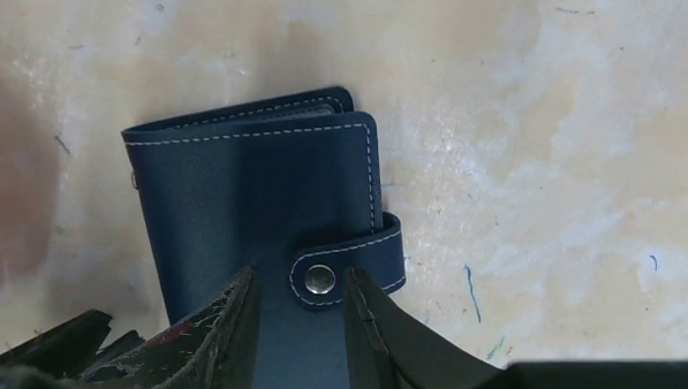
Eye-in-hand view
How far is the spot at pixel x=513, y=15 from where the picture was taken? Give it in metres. Somewhere near 0.159 metres.
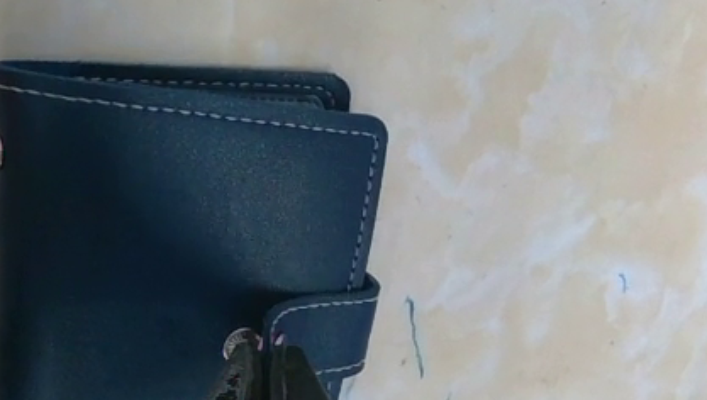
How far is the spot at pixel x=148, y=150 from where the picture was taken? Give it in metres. Somewhere near 0.136 metres.
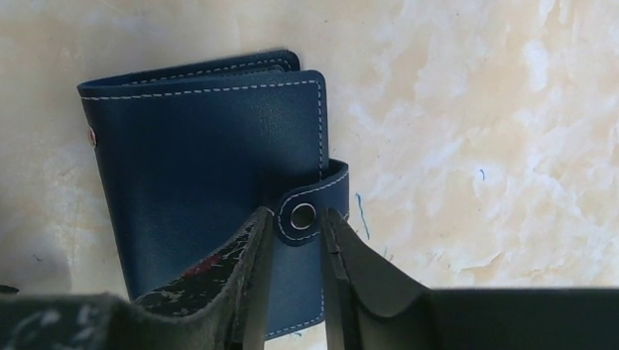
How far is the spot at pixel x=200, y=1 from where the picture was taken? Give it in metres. Somewhere near 0.139 metres.
